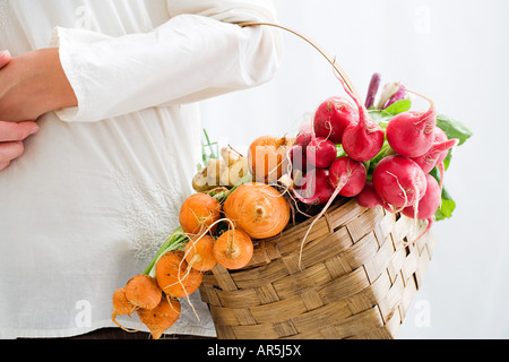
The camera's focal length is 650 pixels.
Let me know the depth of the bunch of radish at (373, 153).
0.657 metres.
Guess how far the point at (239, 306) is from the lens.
0.736 metres.
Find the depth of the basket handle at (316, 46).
0.666 metres.
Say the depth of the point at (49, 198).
0.738 metres.
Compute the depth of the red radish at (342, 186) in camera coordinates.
0.642 metres.
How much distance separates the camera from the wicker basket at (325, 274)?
0.689 metres.
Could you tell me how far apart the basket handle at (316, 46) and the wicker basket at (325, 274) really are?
0.236 metres.
